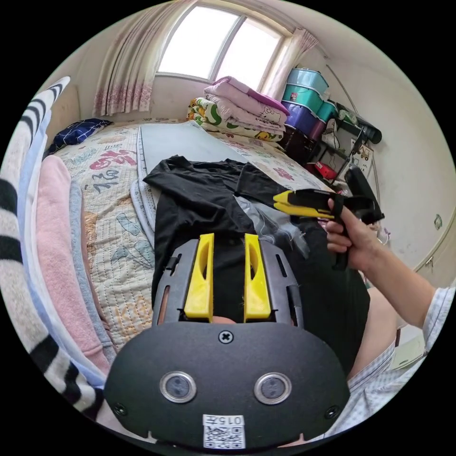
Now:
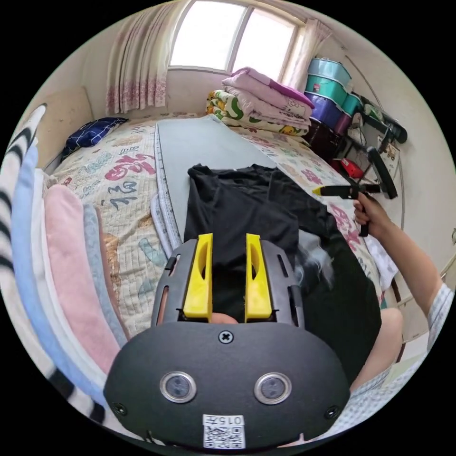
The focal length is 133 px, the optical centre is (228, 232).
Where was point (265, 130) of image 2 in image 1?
[242, 135]
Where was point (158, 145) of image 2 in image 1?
[140, 143]
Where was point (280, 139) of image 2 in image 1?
[255, 144]
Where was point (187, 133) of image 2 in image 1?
[167, 135]
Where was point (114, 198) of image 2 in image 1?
[97, 183]
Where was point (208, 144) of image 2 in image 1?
[186, 143]
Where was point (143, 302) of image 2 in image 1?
[115, 268]
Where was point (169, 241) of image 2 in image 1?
[145, 214]
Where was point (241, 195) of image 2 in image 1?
[213, 180]
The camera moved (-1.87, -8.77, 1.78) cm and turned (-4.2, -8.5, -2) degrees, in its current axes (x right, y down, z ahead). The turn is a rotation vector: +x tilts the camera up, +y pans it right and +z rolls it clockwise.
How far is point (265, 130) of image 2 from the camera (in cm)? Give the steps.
In image 1: (242, 135)
Lens distortion: too large to triangulate
Estimated depth ~ 103.8 cm
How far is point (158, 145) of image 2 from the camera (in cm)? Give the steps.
In image 1: (140, 143)
Lens distortion: too large to triangulate
Estimated depth ~ 51.0 cm
